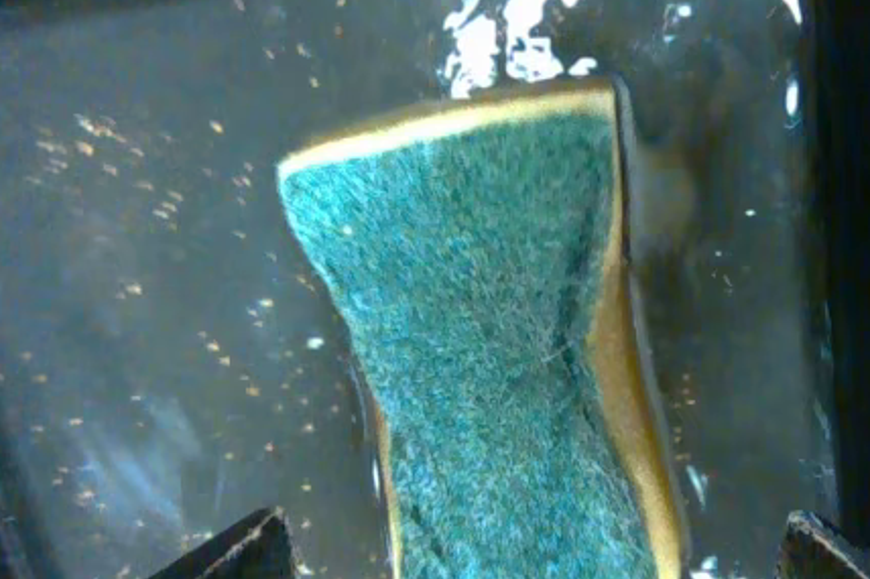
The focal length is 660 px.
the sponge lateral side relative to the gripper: Left
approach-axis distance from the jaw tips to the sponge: 0.02 m
